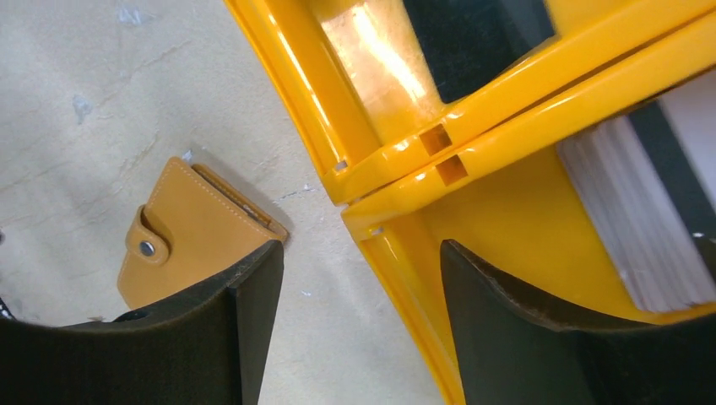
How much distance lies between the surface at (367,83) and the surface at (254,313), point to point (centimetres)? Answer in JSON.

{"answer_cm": 12.3}

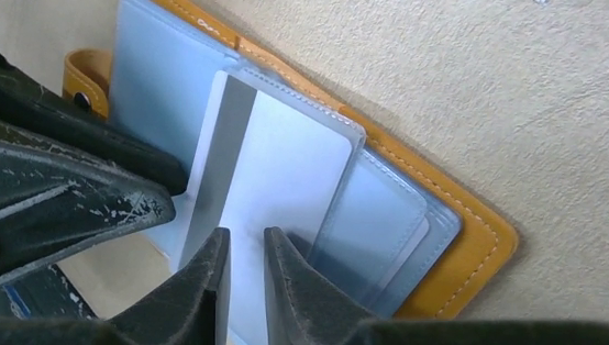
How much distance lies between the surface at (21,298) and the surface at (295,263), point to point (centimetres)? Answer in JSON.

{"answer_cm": 29.5}

